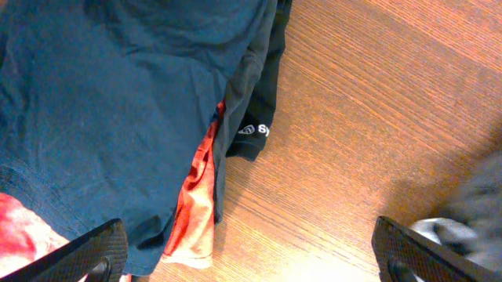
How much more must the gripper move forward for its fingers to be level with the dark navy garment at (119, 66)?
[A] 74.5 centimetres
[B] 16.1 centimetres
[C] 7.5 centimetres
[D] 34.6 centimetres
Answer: [B] 16.1 centimetres
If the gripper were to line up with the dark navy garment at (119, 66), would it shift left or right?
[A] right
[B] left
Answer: [B] left
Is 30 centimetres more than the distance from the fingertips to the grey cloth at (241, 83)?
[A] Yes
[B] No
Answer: [A] Yes
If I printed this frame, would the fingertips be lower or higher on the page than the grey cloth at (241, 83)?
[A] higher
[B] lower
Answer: [B] lower
